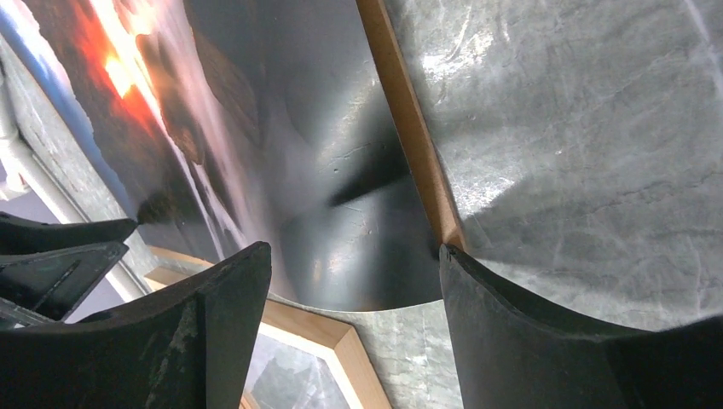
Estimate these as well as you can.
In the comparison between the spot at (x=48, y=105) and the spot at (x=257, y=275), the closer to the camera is the spot at (x=257, y=275).
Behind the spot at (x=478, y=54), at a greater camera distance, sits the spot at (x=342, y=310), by 11.5 centimetres.
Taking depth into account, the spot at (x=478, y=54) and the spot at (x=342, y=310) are 16.3 centimetres apart.
